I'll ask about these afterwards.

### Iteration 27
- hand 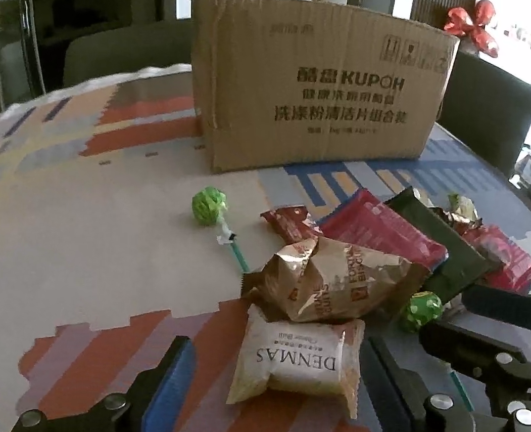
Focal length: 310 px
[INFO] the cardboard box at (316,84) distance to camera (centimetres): 23.2
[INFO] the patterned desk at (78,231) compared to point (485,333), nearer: point (485,333)
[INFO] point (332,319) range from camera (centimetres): 13.4
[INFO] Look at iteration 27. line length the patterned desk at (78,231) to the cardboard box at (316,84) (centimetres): 21.8
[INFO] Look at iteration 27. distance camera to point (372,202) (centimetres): 20.3

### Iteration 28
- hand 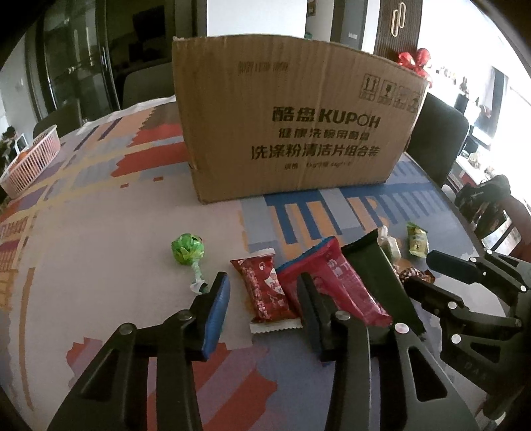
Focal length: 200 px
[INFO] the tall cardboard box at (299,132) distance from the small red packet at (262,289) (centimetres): 12.1

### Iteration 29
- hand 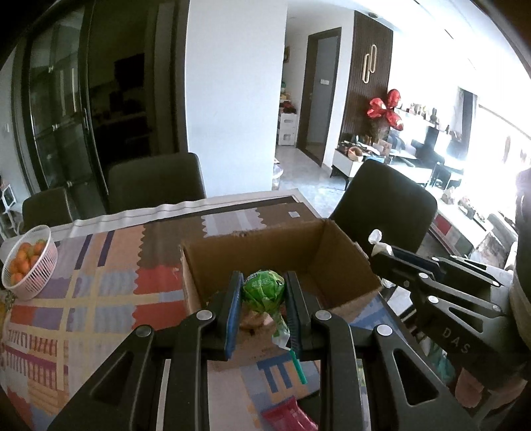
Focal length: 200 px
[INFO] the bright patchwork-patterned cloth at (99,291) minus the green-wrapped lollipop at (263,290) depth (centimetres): 22.3
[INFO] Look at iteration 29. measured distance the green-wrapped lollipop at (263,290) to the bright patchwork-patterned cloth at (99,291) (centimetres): 43.8
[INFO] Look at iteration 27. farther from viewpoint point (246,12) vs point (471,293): point (246,12)
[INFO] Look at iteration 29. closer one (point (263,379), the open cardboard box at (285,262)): point (263,379)
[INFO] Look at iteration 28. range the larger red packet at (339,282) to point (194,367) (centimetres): 11.3
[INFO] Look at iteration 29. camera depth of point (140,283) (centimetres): 36.1
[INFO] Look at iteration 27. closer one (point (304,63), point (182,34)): point (304,63)
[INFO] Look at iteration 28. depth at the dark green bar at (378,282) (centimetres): 12.5
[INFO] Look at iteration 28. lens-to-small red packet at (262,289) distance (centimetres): 12.7
